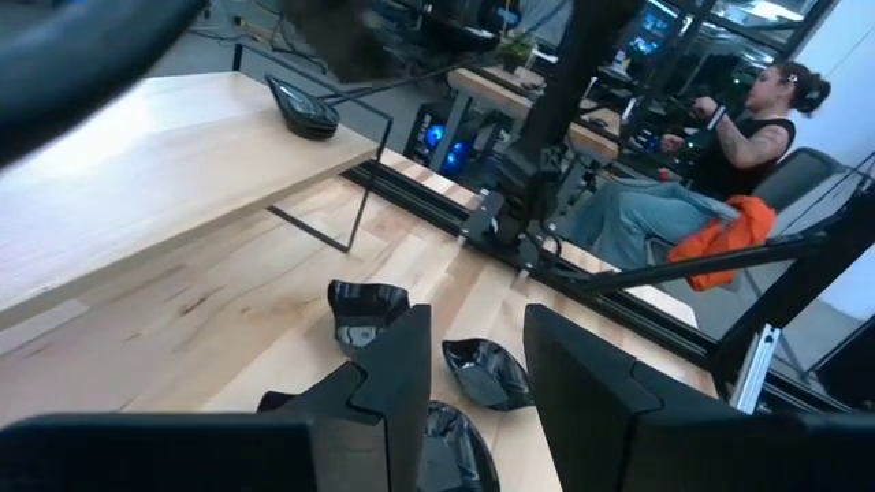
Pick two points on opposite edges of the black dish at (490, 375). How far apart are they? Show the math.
Actual size ≈ 7.4 cm
Edge pixels: (479, 339), (496, 409)
Apparent size = sqrt((496 - 479)^2 + (409 - 339)^2) = 72 px
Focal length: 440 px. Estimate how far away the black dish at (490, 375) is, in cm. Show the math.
Distance = focal length * actual size / apparent size = 440 * 7.4 / 72 = 45.2 cm
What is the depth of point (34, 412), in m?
0.29
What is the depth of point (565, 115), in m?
0.57
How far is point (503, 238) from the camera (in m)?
0.67
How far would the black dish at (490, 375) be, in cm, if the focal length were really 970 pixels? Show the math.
Distance = focal length * actual size / apparent size = 970 * 7.4 / 72 = 99.7 cm
